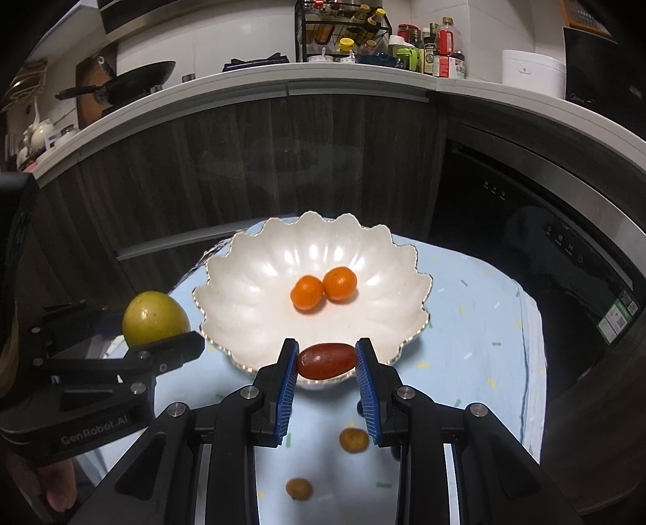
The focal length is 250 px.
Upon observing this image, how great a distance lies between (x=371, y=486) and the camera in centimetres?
16.6

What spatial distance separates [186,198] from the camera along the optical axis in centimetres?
53.6

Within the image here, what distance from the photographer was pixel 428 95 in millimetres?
471

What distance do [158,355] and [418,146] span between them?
2.287ft

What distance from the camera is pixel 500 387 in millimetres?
223

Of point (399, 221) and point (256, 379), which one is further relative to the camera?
point (399, 221)

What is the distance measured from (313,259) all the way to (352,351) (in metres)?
0.287

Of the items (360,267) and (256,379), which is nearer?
(256,379)

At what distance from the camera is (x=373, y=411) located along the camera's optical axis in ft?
0.236

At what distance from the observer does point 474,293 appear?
341 mm

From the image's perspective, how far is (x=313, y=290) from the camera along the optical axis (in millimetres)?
304

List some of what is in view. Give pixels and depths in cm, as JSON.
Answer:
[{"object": "small red oval tomato-like fruit", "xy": [326, 360], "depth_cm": 11.0}]

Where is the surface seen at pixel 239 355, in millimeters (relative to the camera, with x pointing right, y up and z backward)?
(-88, -78, -234)

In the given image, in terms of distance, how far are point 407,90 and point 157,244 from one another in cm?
78.7

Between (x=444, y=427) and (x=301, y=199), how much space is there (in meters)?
0.618

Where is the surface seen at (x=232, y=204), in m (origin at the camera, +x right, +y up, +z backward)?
(-0.239, 0.189, -0.582)

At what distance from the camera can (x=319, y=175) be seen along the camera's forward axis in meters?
0.583

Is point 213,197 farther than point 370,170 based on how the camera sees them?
No
